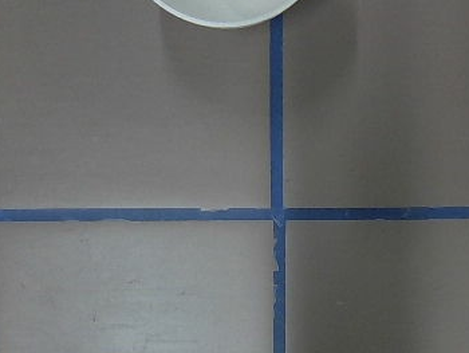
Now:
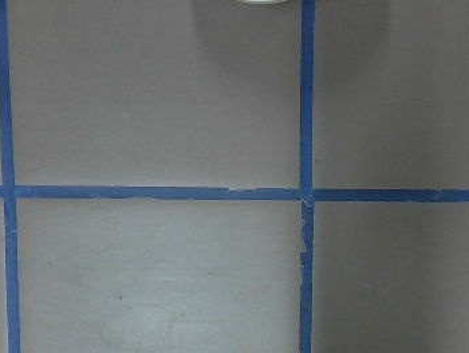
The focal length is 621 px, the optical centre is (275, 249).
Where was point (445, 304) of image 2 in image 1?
[417, 319]
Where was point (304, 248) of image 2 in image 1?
[277, 267]
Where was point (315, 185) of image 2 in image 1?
[286, 205]
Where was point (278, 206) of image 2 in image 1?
[249, 225]
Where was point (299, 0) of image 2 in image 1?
[267, 25]
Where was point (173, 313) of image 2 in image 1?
[147, 334]
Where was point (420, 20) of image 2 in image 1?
[386, 42]
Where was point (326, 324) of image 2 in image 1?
[300, 342]
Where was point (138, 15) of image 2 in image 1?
[108, 39]
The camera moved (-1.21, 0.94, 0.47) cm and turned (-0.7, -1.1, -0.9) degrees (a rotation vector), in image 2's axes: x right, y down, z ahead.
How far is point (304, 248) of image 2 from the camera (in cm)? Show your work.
Match in image 1: (277, 267)
Lens distortion: small
Corrected for the turn = (277, 267) rotated by (0.7, 1.1, 0.9) degrees = (289, 260)
Parallax in x = 289 - 304 = -15 px
Pixels from centre = 289 - 275 = 14 px
Depth = (focal length * move right - pixels from centre * move ahead) / parallax = (621 * (-1.21) - 14 * 0.47) / (-15) = (-751.41 - 6.58) / (-15) = -757.99 / (-15) = 50.5 cm
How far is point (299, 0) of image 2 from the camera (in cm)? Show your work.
Match in image 1: (267, 25)
Lens distortion: small
Corrected for the turn = (267, 25) rotated by (0.7, 1.1, 0.9) degrees = (283, 16)
Parallax in x = 283 - 299 = -16 px
Pixels from centre = 283 - 275 = 8 px
Depth = (focal length * move right - pixels from centre * move ahead) / parallax = (621 * (-1.21) - 8 * 0.47) / (-16) = (-751.41 - 3.76) / (-16) = -755.17 / (-16) = 47.2 cm
